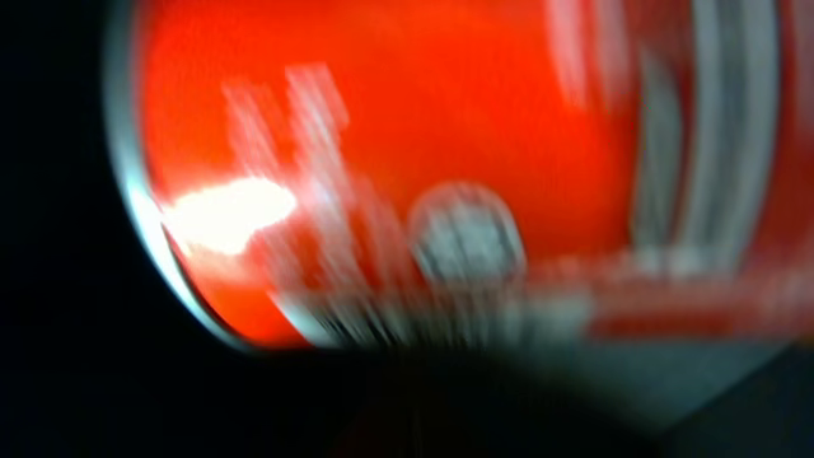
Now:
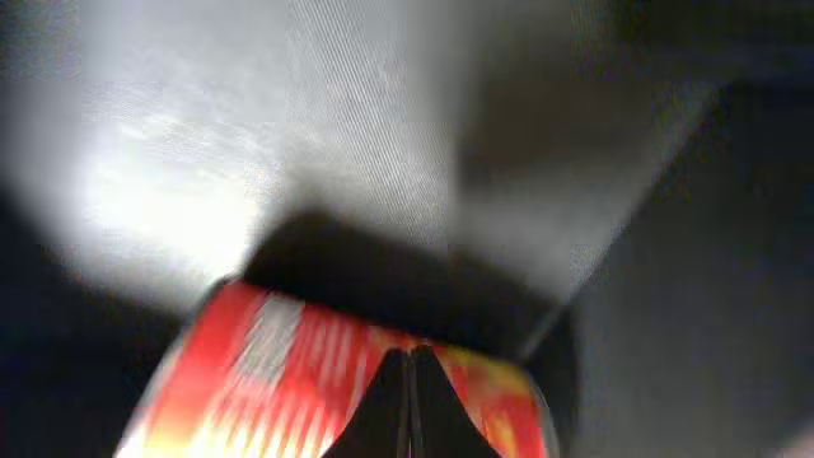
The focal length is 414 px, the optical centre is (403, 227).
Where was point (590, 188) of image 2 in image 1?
out of view
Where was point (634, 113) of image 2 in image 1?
out of view
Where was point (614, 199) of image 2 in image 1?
out of view
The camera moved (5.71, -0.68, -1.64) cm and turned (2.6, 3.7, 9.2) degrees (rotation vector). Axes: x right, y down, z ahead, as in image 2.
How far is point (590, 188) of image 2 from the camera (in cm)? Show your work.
Same point in image 1: out of view, so can't triangulate
Depth by eye: about 13.2 cm
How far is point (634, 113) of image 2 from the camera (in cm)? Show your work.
Same point in image 1: out of view, so can't triangulate
Depth by eye: about 12.3 cm
